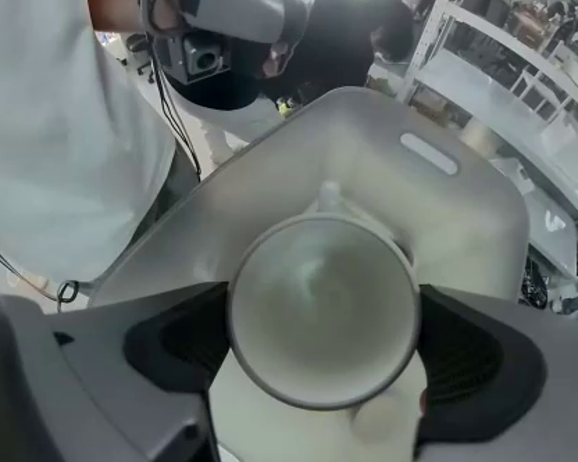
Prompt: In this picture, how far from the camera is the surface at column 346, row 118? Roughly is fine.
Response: 0.23m.

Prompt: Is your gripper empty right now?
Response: No, it's holding something.

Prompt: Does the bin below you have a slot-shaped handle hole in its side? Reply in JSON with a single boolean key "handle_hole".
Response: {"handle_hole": true}

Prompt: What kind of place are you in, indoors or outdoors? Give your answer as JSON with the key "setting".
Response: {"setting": "indoors"}

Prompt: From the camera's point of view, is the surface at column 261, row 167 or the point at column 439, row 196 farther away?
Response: The point at column 439, row 196.

